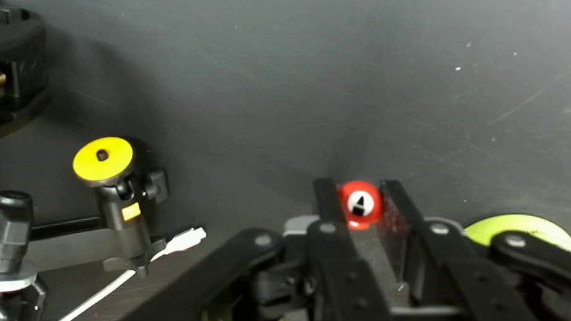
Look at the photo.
[request] depth from camera for the surface at column 494, row 4
Options: 23 centimeters | 13 centimeters
[reply] 23 centimeters
[request] depth from camera for the surface at column 451, row 48
Options: 14 centimeters | 24 centimeters | 69 centimeters | 41 centimeters
[reply] 24 centimeters
[request] depth from camera for the surface at column 449, row 14
Options: 5 centimeters | 14 centimeters | 8 centimeters | 23 centimeters
[reply] 23 centimeters
[request] depth from camera for the surface at column 274, row 293
Options: 39 centimeters | 12 centimeters | 71 centimeters | 22 centimeters
[reply] 12 centimeters
